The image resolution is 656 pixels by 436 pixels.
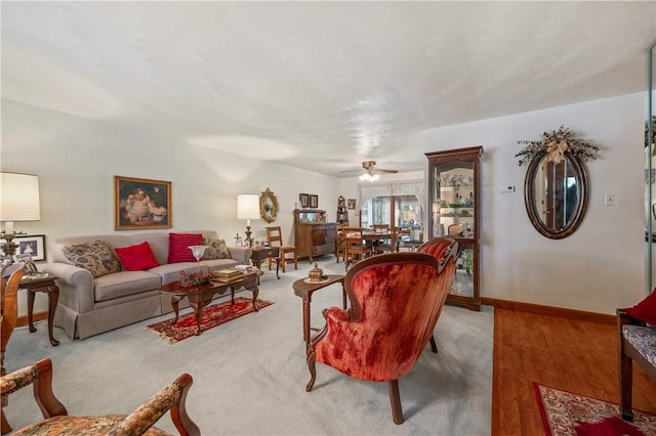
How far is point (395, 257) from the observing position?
1339 mm

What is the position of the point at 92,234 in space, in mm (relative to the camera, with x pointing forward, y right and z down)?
(3490, -3007, 216)

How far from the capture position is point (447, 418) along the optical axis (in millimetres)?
1577

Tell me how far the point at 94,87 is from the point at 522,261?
498 cm

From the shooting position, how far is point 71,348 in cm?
242

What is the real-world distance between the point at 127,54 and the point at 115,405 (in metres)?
2.45

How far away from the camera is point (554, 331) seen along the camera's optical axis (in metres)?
2.75

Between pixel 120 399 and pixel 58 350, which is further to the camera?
pixel 58 350

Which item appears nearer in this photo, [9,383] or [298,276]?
[9,383]

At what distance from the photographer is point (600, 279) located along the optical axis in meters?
2.96

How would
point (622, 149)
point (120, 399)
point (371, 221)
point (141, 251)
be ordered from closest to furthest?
point (120, 399) → point (622, 149) → point (141, 251) → point (371, 221)

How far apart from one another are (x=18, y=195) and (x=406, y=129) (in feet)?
14.3

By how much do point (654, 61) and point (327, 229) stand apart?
5951mm

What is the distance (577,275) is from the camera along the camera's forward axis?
3.06 m

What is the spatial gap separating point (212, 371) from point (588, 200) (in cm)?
409

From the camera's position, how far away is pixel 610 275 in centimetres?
292

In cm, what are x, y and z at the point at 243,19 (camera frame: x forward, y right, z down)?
(172, -53, -125)

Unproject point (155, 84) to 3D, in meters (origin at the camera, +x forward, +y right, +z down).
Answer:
(2.54, -1.61, -1.24)

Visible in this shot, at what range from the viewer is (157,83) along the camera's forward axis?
252cm

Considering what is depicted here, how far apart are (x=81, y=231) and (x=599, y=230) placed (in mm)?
6040

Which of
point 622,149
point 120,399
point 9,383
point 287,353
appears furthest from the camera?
point 622,149

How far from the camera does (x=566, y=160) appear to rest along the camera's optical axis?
10.2 ft

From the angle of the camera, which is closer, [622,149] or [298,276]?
[622,149]
